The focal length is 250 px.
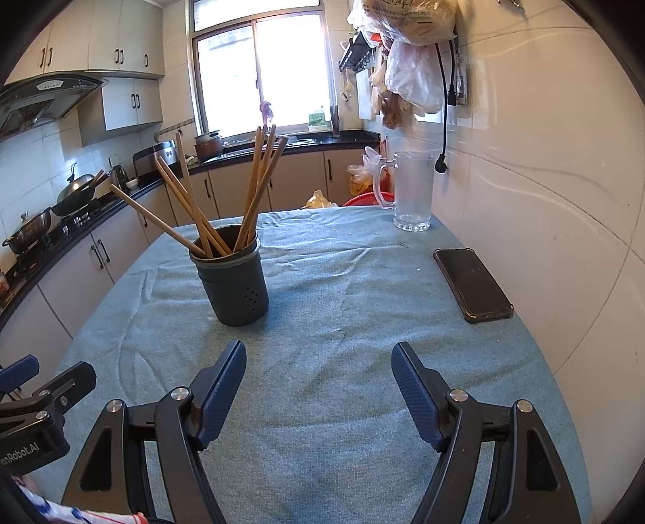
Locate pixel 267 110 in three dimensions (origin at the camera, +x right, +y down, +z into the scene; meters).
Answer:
(-0.354, -1.165, 1.403)

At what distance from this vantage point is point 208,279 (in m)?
0.250

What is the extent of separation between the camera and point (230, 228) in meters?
0.289

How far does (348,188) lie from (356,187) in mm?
237

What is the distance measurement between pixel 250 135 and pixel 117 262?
4.746ft

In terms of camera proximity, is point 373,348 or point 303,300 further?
point 303,300

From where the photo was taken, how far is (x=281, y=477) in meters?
0.146

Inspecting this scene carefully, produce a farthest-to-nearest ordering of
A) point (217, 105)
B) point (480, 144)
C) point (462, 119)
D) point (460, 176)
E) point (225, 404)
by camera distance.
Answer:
1. point (217, 105)
2. point (460, 176)
3. point (462, 119)
4. point (480, 144)
5. point (225, 404)

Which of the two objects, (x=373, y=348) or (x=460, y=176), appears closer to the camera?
(x=373, y=348)

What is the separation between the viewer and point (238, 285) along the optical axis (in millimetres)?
259

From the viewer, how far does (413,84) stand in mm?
496

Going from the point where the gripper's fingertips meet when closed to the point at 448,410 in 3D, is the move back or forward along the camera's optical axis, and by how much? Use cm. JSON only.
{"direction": "back", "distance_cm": 6.3}

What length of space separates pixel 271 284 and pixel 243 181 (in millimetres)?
1284

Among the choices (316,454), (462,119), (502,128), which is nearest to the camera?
(316,454)

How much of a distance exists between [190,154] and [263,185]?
2040 millimetres

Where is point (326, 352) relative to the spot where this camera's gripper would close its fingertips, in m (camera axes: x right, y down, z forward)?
(0.008, 0.041, 0.122)

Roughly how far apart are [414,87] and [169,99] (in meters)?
2.053

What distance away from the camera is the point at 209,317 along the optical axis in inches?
12.10

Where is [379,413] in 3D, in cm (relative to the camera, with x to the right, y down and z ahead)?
(5.4, 11.8, 18.9)

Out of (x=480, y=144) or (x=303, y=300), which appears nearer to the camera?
(x=303, y=300)

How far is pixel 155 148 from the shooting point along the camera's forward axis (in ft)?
3.953

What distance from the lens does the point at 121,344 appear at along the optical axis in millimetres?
263

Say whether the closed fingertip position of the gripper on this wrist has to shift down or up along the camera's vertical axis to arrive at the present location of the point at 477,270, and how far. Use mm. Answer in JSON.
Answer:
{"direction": "up", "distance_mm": 49}

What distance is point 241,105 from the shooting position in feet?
5.317

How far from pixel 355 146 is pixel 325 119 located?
0.633 m

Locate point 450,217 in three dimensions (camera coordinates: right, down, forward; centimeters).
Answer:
(38.6, -17.8, 63.1)

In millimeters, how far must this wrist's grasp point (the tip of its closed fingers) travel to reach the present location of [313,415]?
107
